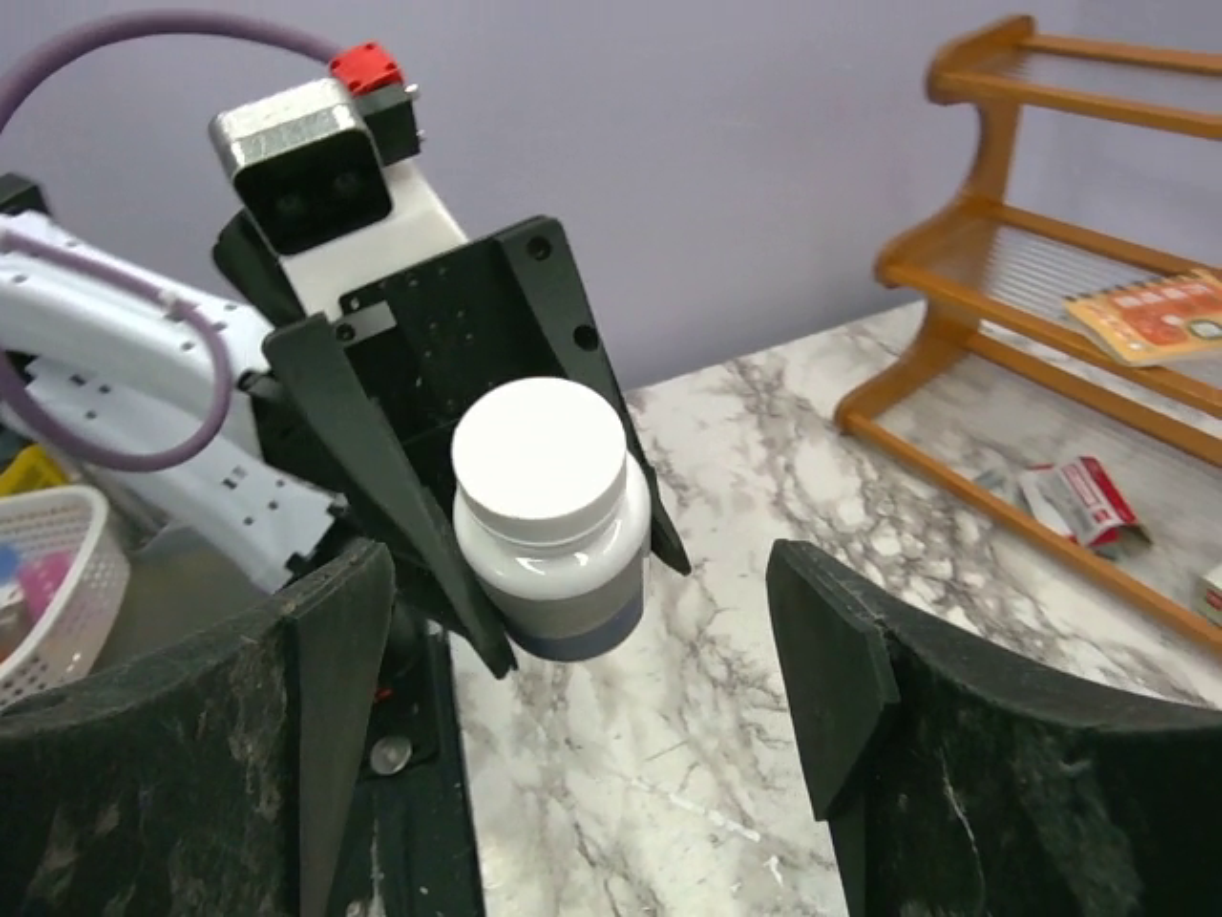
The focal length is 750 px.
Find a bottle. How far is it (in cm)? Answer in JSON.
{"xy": [554, 514], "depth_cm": 15.9}
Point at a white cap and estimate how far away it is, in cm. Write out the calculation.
Pixel: (541, 444)
Edges: (453, 460), (625, 460)
Size in the image = 625 − 453 = 172 px
Real size ≈ 3.8 cm
Depth = focal length × real size ÷ size in the image = 750 × 3.8 ÷ 172 = 16.6 cm
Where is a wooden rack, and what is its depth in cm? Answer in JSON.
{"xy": [969, 253], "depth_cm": 60.7}
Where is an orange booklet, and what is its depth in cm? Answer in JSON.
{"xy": [1165, 319], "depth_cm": 48.2}
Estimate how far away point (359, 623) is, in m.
0.126
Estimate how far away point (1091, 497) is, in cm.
54.3
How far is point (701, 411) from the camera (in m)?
0.760
